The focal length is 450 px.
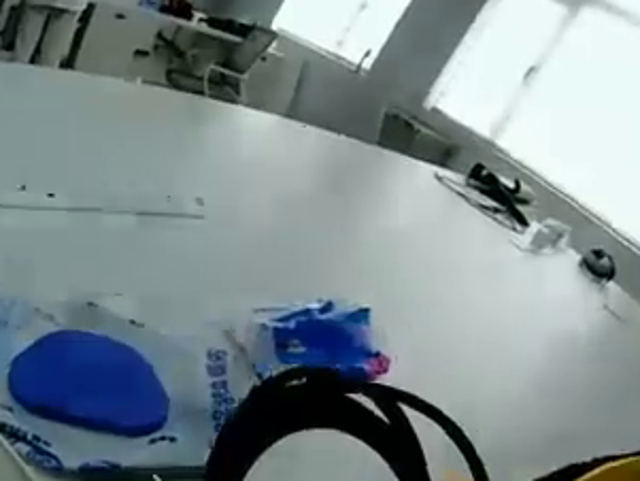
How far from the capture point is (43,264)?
1.098 feet

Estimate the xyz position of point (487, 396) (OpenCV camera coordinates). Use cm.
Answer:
(17.8, 16.9, 43.8)

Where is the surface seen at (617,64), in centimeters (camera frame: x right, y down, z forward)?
(159.4, -105.9, 198.1)

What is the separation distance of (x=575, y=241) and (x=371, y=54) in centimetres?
219.4

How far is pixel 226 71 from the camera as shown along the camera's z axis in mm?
2966

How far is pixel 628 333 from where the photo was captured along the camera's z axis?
37.31 inches

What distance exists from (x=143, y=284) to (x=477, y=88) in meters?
2.77

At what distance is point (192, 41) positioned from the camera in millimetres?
3278

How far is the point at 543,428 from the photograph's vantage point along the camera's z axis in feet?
1.38

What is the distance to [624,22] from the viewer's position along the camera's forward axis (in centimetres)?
193.9

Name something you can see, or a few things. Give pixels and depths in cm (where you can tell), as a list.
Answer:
- white bench [364,243]: 67.4 cm
- coiled black cable [298,465]

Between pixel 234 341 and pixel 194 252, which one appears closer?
pixel 234 341

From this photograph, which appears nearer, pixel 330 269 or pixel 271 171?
pixel 330 269

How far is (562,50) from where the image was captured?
2.24m

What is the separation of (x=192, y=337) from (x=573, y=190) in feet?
7.79

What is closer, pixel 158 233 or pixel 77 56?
pixel 158 233

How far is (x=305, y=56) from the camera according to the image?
12.665 ft

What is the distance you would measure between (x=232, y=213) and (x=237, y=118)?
0.51 metres
